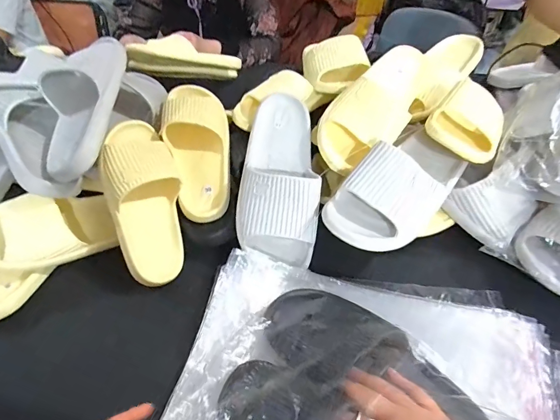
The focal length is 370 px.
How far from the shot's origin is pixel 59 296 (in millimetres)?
538

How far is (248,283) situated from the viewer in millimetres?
485

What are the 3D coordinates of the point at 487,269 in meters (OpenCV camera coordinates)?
(0.284, 0.082, 0.510)

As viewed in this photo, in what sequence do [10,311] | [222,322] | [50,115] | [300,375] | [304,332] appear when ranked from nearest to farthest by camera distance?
[300,375] < [304,332] < [222,322] < [10,311] < [50,115]

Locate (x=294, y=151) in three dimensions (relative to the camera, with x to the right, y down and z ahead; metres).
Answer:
(0.022, -0.089, 0.565)

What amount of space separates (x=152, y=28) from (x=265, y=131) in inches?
33.71

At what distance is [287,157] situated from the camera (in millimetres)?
564

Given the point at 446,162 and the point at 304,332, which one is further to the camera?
the point at 446,162

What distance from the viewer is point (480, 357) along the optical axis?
0.421m

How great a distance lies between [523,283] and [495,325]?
0.288 ft

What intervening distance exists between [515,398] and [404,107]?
392 millimetres

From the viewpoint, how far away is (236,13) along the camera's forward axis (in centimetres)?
112.1

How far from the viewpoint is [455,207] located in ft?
1.741

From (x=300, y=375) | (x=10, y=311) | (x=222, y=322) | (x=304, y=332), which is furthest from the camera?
(x=10, y=311)

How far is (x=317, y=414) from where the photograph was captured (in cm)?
32.0

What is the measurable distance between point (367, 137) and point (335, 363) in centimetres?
30.9

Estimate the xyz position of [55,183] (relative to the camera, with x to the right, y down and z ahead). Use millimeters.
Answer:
(-303, -35, 502)

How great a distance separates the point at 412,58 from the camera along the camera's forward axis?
59.7 centimetres

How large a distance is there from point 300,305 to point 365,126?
26.8 cm

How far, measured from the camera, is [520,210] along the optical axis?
1.704 feet

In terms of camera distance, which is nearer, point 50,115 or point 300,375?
point 300,375

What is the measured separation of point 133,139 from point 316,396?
428mm
